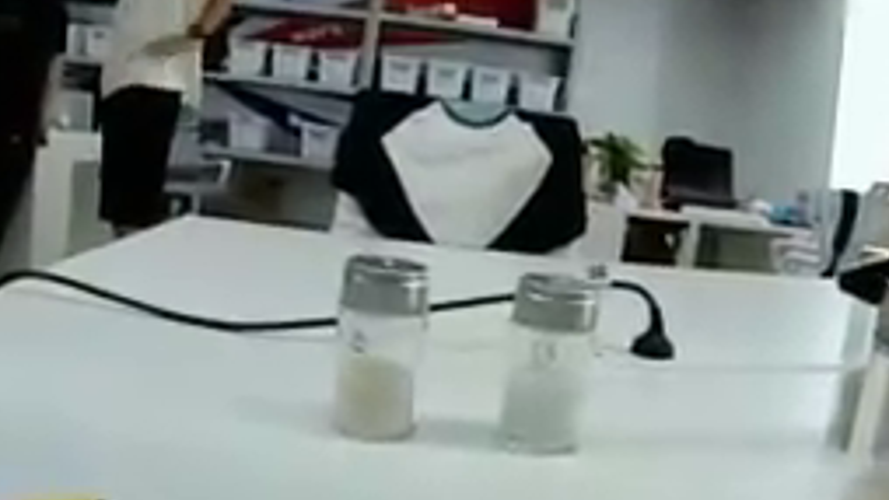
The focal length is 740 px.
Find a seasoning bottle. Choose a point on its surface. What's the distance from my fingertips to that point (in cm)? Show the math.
Where the fingertips would meet: pixel (507, 469), depth: about 12.4 cm
Seasoning bottle: pixel (383, 288), depth: about 34.9 cm
Ahead = object depth - fingertip depth = 34.9 - 12.4 = 22.5 cm
Right of the fingertips: about -6.4 cm
Down from the fingertips: about -0.1 cm
Straight-line distance = sqrt(ahead^2 + right^2 + down^2) = sqrt(22.5^2 + (-6.4)^2 + (-0.1)^2) = 23.4 cm
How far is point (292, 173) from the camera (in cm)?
485.3
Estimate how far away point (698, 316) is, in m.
0.795
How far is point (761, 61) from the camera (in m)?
5.016
